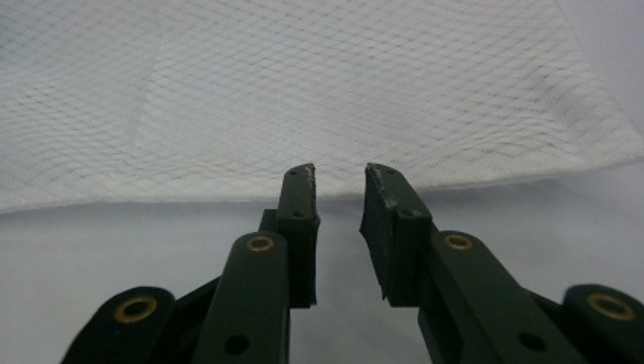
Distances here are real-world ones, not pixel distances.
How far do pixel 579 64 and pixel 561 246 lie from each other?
0.291ft

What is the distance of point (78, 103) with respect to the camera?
18.0 cm

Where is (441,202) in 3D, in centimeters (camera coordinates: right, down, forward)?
(4.4, 0.8, 12.1)

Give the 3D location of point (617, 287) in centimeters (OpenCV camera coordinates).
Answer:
(9.7, 3.5, 10.7)

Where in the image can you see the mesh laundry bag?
(304, 97)

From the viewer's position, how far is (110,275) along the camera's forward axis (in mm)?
134

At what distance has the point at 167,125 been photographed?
16.5cm

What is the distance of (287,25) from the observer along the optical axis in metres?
0.18

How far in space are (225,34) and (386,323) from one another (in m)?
0.17

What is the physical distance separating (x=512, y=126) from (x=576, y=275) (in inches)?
2.46

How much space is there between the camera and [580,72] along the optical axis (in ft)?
0.48

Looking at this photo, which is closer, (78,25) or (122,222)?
(122,222)

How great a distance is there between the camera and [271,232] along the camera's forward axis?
0.07 metres

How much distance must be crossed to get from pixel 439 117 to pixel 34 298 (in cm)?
18.7

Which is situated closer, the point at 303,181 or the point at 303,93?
the point at 303,181

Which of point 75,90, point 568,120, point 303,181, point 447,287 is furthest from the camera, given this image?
point 75,90

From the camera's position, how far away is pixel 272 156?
14.9cm

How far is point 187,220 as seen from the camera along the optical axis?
0.14 m
